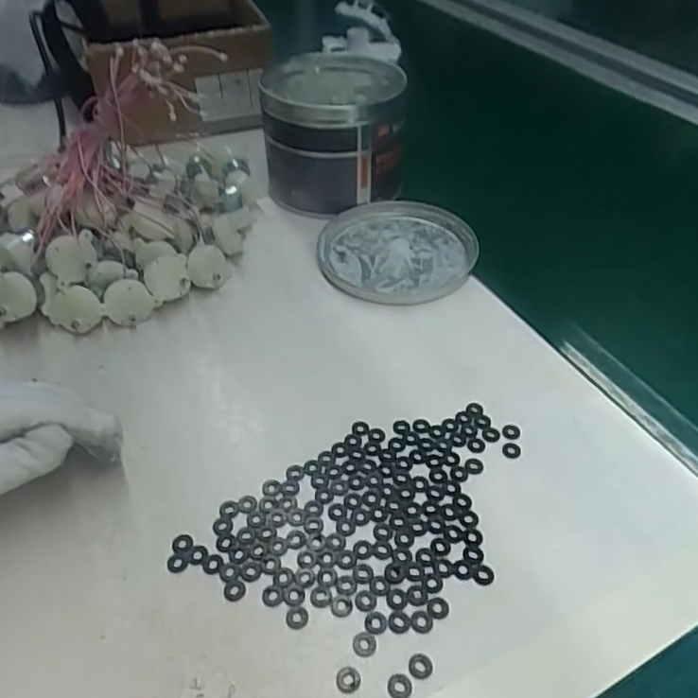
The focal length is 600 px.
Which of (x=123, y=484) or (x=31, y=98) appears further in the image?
(x=31, y=98)

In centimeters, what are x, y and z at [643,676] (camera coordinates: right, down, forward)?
(13.3, 14.8, 27.0)

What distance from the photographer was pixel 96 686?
26.7 centimetres

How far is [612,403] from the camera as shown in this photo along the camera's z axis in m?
0.385

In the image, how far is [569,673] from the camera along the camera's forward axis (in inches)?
10.56

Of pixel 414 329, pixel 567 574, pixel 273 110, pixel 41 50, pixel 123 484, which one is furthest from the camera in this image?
pixel 41 50

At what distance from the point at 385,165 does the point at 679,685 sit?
418 mm

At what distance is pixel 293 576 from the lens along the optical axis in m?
0.304

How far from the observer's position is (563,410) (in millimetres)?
379

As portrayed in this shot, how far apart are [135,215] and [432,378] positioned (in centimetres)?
25.4

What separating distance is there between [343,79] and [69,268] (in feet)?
1.067

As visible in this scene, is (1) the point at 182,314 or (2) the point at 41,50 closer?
(1) the point at 182,314

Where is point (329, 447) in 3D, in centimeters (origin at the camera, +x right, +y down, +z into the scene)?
(-1.2, 6.0, 36.2)

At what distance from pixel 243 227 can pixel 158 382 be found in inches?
6.76

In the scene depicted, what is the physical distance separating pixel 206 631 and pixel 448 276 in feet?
1.030

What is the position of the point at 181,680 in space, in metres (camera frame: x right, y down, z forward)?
(-0.076, 0.149, 0.269)

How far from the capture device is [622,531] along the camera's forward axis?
322 mm

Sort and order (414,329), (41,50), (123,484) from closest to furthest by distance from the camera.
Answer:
(123,484) → (414,329) → (41,50)

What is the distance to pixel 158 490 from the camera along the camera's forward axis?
13.41 inches

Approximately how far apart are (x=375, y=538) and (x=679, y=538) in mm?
161

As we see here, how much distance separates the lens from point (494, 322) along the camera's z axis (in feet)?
1.427

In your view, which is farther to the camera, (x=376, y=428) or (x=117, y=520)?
(x=376, y=428)

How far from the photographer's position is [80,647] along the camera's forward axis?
0.915 feet
